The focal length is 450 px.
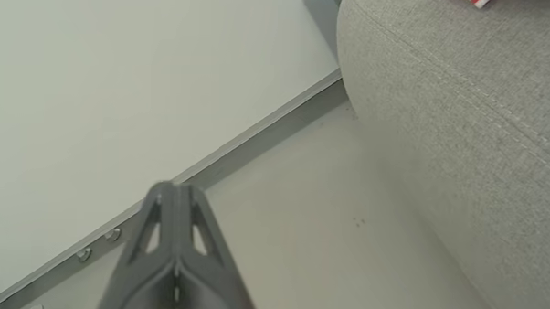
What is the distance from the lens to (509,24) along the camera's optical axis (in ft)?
0.931

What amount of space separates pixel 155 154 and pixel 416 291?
44.9cm

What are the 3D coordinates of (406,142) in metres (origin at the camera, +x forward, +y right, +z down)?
(0.357, 0.092, -0.009)

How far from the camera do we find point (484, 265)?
30.7 centimetres

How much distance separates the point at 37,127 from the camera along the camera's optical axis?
2.216ft

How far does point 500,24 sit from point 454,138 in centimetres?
6.8

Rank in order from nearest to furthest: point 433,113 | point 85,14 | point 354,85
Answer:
1. point 433,113
2. point 354,85
3. point 85,14

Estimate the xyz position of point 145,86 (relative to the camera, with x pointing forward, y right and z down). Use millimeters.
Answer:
(699, -204, -110)

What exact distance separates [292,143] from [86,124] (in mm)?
364

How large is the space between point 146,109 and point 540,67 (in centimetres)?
57.4

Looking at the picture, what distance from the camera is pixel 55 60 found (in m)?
0.629

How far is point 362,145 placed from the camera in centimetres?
75.1

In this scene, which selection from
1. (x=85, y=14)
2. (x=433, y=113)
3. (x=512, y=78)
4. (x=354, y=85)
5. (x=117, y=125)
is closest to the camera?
(x=512, y=78)

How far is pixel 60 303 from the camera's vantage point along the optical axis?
2.795 ft

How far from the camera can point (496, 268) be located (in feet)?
0.955

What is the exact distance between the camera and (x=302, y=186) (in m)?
0.750

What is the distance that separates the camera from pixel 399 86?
0.352 m

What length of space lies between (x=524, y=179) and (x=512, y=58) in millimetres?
67

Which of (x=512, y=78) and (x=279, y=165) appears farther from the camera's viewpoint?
(x=279, y=165)

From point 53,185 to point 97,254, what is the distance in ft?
0.742

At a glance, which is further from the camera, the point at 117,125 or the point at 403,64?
the point at 117,125

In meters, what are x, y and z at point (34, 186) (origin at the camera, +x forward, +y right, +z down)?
(0.731, -0.425, 0.057)
